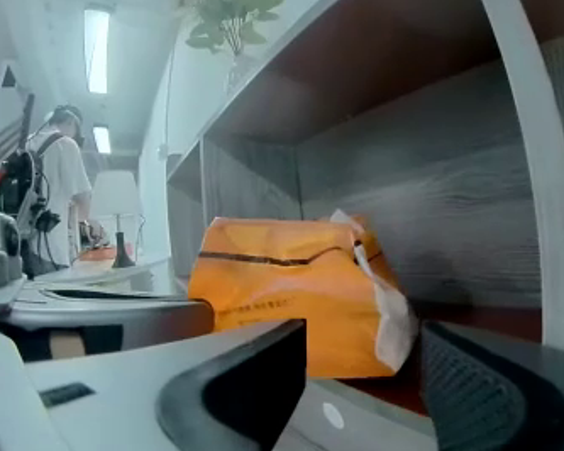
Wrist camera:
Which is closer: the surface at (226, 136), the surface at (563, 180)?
The surface at (563, 180).

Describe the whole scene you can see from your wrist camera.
An orange package with a dark stripe sits in a grey wood-grain shelf compartment, with your dark gripper jaws in front of it. To the left, a person in a white top wearing dark gear on their back stands in a bright room near a table with a lamp. A plant with green leaves is on top of the shelf.

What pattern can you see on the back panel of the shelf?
The back panel has a grey wood-grain pattern.

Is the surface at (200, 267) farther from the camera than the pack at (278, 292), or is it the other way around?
The surface at (200, 267).

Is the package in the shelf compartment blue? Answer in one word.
No

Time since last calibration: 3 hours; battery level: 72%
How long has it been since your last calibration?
3 hours

